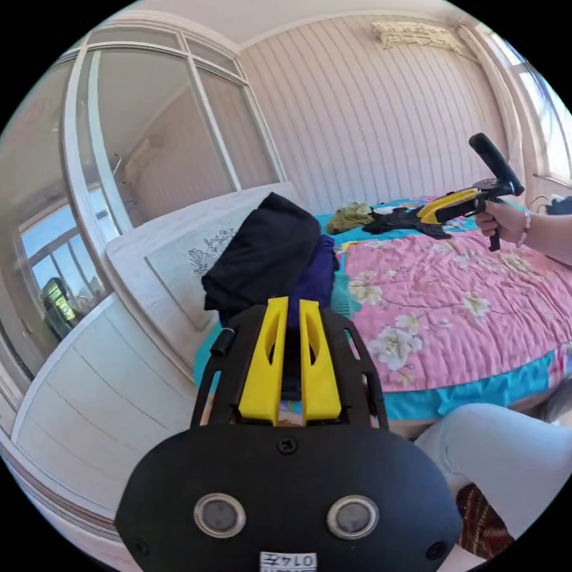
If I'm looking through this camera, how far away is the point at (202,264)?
About 30.7 inches.

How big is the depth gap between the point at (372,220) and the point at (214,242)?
About 16.7 inches.

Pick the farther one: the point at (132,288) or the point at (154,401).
The point at (154,401).

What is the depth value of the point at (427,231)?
About 34.2 inches.

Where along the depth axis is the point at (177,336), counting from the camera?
About 25.2 inches.

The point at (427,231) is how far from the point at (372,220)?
About 19.1 inches.

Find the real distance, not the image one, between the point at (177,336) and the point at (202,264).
About 12.8 inches.

